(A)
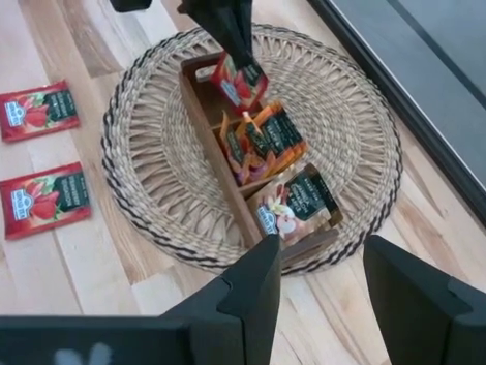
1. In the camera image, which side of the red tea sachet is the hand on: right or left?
Right
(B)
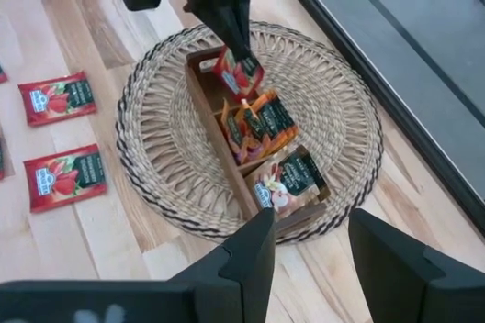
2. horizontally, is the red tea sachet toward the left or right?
Left
